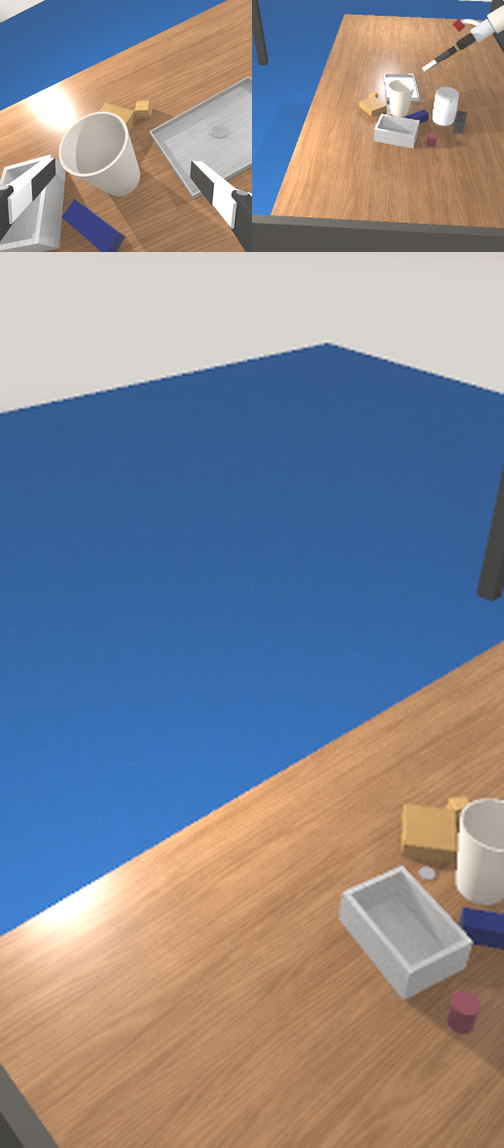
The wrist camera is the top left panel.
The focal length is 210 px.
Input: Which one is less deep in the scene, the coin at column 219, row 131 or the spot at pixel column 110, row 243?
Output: The spot at pixel column 110, row 243
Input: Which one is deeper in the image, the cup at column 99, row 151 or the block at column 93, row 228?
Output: The cup
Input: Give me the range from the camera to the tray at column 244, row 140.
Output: 0.291 m
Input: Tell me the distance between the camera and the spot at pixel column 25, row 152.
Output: 0.414 m
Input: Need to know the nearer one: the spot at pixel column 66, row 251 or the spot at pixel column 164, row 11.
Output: The spot at pixel column 66, row 251
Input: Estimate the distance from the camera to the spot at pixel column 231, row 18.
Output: 0.462 m
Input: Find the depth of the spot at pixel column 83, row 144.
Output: 0.283 m
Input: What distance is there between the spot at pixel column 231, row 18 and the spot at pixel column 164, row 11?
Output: 2.165 m
